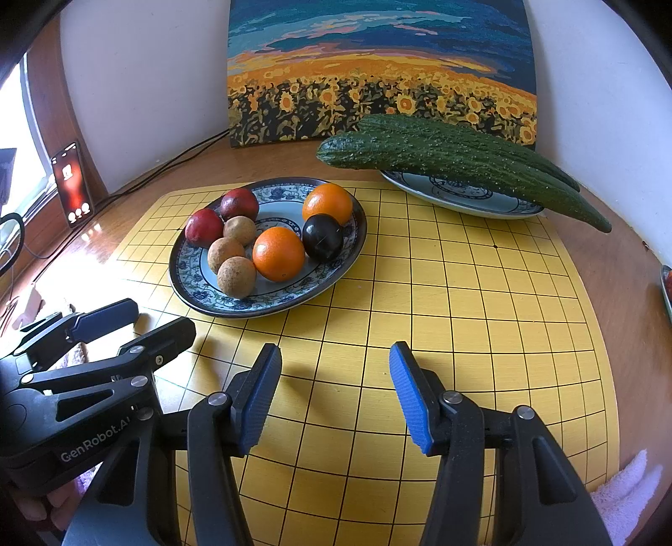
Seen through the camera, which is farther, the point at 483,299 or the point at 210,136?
the point at 210,136

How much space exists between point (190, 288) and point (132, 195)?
0.338m

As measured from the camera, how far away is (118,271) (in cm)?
18.7

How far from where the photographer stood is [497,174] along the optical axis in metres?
0.156

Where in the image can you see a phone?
(71,184)

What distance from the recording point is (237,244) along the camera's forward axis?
15.5 centimetres

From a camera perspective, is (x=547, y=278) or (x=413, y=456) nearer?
(x=413, y=456)

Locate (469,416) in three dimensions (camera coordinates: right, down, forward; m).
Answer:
(0.040, 0.040, 0.063)

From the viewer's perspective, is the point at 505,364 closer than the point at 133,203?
Yes

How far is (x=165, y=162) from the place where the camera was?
15.25 inches

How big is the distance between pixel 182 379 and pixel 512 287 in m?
0.215

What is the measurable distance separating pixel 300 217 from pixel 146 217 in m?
0.209

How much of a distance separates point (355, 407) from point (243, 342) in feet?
0.232

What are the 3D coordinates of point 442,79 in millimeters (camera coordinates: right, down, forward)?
(147, -283, 256)

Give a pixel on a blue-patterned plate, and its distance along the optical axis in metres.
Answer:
(188, 276), 0.160 metres

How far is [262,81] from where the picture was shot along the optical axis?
0.292 metres

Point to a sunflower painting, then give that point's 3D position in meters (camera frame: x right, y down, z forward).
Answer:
(377,72), at (0.057, -0.291, 0.268)

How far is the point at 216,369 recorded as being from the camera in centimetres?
12.6

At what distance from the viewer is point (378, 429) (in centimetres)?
10.3

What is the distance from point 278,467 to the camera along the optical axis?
0.093 m
